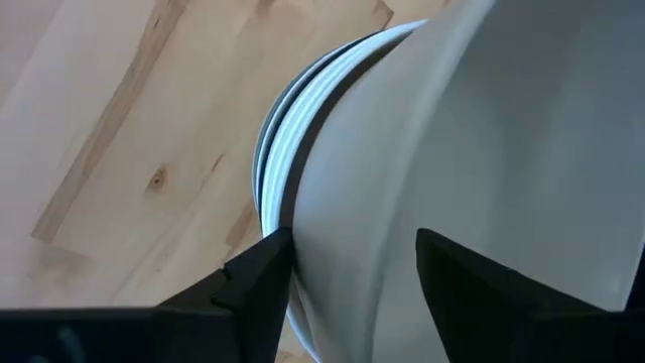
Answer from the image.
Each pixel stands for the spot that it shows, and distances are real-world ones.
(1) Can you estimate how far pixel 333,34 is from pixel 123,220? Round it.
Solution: 20 centimeters
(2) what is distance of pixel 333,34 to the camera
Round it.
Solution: 24 centimeters
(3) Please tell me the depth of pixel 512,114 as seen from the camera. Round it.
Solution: 15 centimeters
